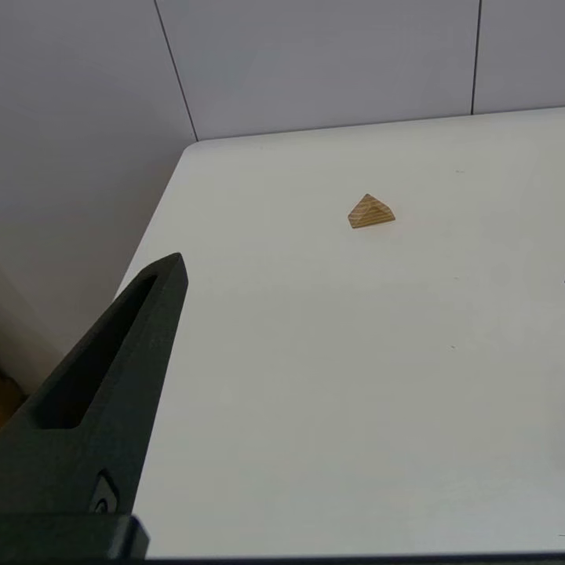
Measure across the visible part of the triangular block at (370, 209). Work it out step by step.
True size ≈ 4.2 cm
Endpoints: (349, 214), (387, 206)
Apparent size = √((387 - 349)² + (214 - 206)²) = 39 px
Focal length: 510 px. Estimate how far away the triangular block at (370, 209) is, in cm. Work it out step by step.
Depth = focal length · true size / apparent size = 510 · 4.2 / 39 = 54.9 cm
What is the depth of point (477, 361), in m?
0.398
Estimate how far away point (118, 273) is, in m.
0.899
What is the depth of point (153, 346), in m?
0.096
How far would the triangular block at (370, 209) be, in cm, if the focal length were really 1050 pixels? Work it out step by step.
Depth = focal length · true size / apparent size = 1050 · 4.2 / 39 = 113.1 cm
